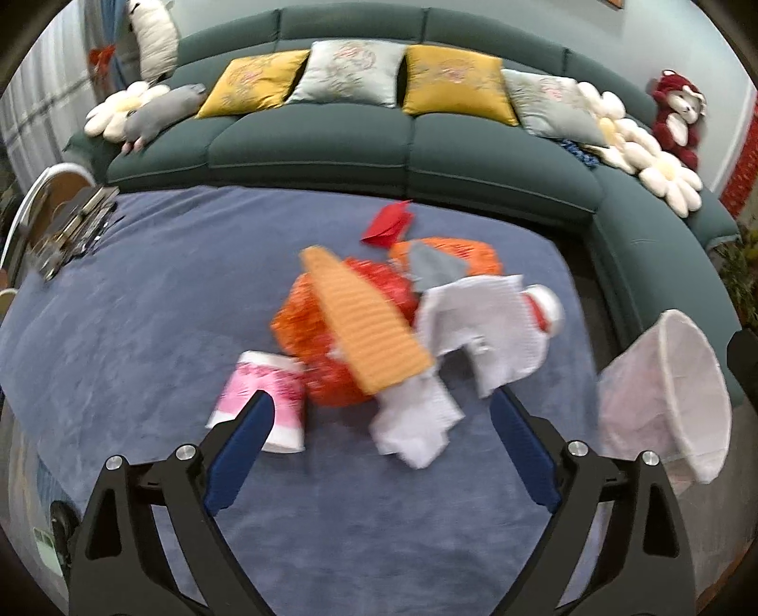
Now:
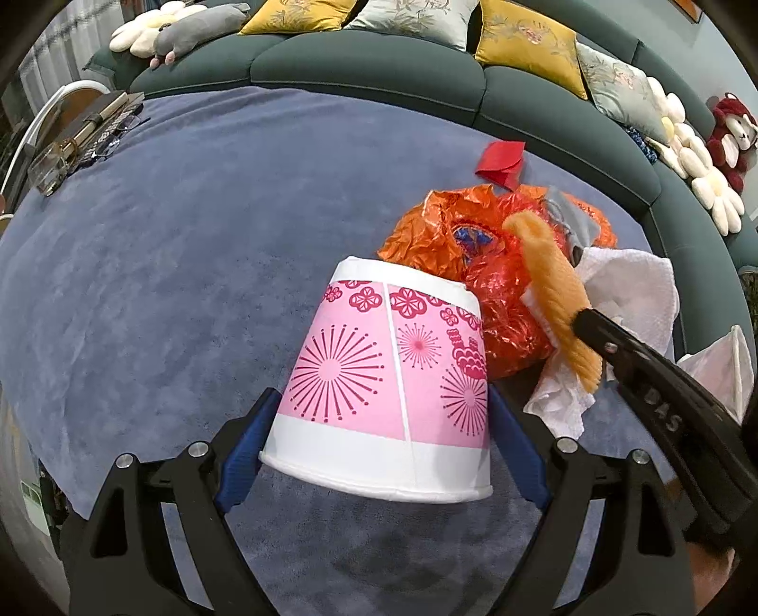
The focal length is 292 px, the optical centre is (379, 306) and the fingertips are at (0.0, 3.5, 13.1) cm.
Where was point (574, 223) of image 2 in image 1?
[436, 267]
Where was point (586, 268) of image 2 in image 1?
[424, 305]
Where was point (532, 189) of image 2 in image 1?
[402, 245]
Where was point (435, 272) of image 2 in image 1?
[302, 334]
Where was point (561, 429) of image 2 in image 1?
[407, 445]
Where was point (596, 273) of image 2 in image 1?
[434, 307]
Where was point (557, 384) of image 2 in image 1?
[391, 406]
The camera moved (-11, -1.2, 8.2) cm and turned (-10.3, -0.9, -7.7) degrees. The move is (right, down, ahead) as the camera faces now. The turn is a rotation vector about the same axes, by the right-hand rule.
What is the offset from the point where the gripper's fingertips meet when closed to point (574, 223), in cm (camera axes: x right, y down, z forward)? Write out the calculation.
Same point in image 1: (436, 267)
Lens distortion: too large to triangulate
Depth by eye ≈ 23.1 cm
Right of the camera ≈ 19.1 cm
Down from the camera ≈ -8.1 cm
Offset = (right, down, depth) - fingertips = (19.1, -8.1, 23.1) - (0.0, 3.5, 13.1) = (19.1, -11.6, 10.0) cm
Between the fingers? no
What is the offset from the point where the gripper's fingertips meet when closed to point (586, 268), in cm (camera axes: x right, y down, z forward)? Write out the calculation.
Same point in image 1: (424, 305)
Lens distortion: too large to triangulate
Depth by eye ≈ 18.3 cm
Right of the camera ≈ 15.9 cm
Down from the camera ≈ -2.9 cm
Offset = (right, down, depth) - fingertips = (15.9, -2.9, 18.3) - (0.0, 3.5, 13.1) = (15.9, -6.4, 5.2) cm
Between the fingers? no
